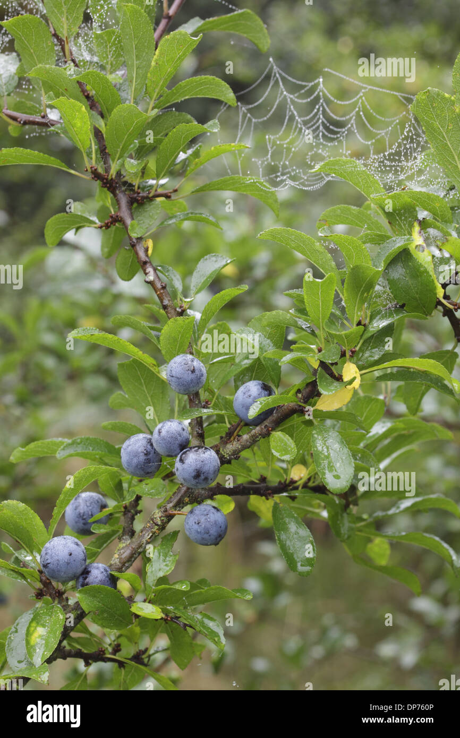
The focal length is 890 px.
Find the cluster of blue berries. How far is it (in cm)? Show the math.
Pixel: (146, 466)
Opposite edges: (60, 579), (253, 380)
Span in the image = √((253 - 60)² + (579 - 380)²) = 277 px
Actual span ≈ 7.1 cm
Depth = focal length × actual span / span in the image = 890 × 7.1 / 277 = 22.8 cm
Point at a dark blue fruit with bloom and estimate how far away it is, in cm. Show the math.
Pixel: (62, 558)
Opposite edges: (44, 573), (82, 543)
Span in the image = √((82 - 44)² + (573 - 543)²) = 48 px
Actual span ≈ 1.2 cm
Depth = focal length × actual span / span in the image = 890 × 1.2 / 48 = 22.2 cm
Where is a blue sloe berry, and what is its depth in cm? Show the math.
Pixel: (85, 511)
Opposite edges: (71, 528), (99, 494)
Span in the image = √((99 - 71)² + (528 - 494)²) = 44 px
Actual span ≈ 1.3 cm
Depth = focal length × actual span / span in the image = 890 × 1.3 / 44 = 26.3 cm
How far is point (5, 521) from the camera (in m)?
0.227
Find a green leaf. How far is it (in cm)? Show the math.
Pixel: (200, 595)
Opposite edges: (154, 598), (250, 593)
Span in the image = √((250 - 154)² + (598 - 593)²) = 96 px
Actual span ≈ 2.5 cm
Depth = focal length × actual span / span in the image = 890 × 2.5 / 96 = 23.2 cm
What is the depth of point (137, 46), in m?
0.250
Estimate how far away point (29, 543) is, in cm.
23.3
